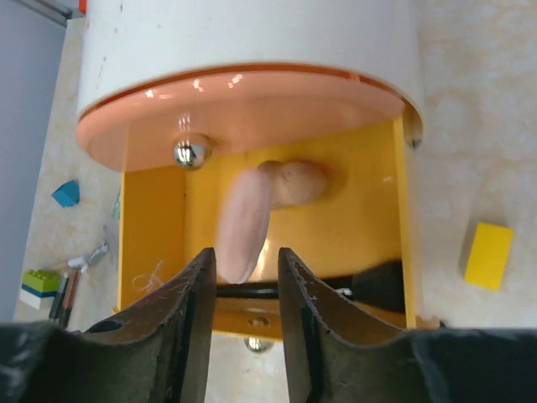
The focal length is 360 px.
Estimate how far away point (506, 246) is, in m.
0.28
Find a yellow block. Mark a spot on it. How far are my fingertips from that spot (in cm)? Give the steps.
Where the fingertips would meet: pixel (247, 254), depth ≈ 14.9 cm
Yellow block: pixel (487, 256), depth ≈ 28.2 cm
Forward = object depth − fingertip depth = 28.2 − 14.9 = 13.3 cm
Right of the fingertips ≈ 18.5 cm
Down from the fingertips ≈ 2.1 cm
Distance = √(forward² + right² + down²) = √(13.3² + 18.5² + 2.1²) = 22.9 cm
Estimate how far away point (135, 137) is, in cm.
20.4
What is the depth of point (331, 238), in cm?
27.1
